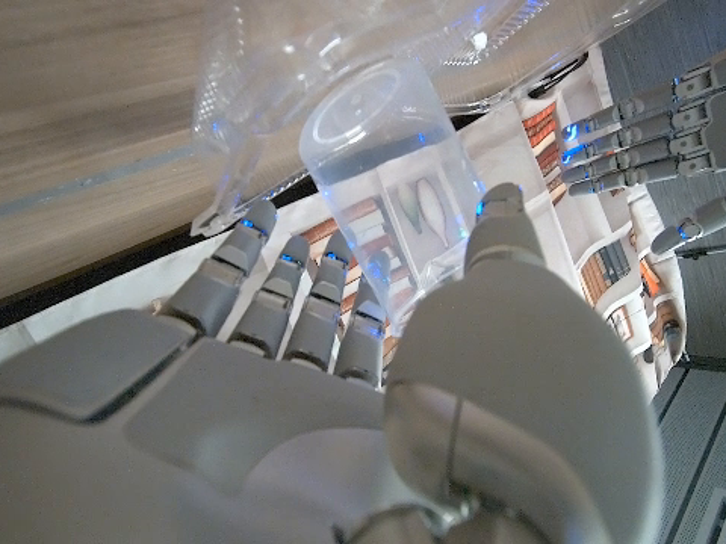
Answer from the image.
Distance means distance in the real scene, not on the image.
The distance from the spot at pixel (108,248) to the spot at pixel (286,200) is 22 centimetres.
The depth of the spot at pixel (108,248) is 36 centimetres.
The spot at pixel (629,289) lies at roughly 88 centimetres from the camera.
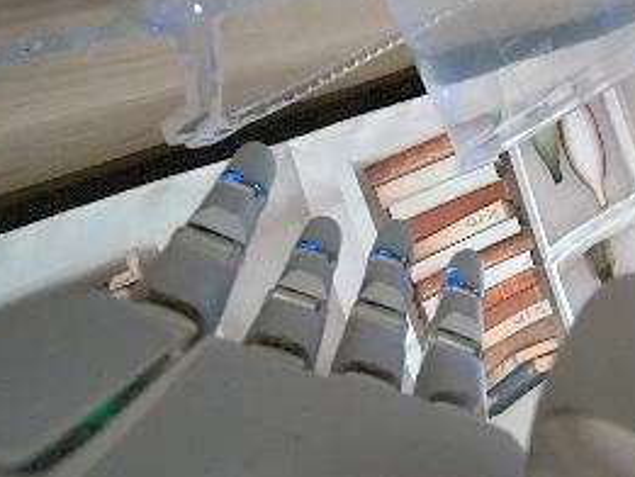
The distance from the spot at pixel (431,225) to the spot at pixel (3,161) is 31 centimetres.
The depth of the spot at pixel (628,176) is 57 centimetres.
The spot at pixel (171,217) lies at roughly 46 centimetres from the camera.
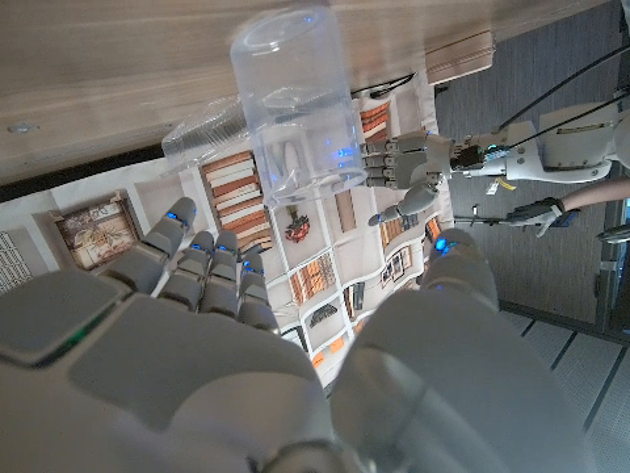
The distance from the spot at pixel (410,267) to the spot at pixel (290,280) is 60 centimetres.
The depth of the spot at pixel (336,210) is 98 centimetres.
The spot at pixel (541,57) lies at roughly 172 centimetres from the camera.
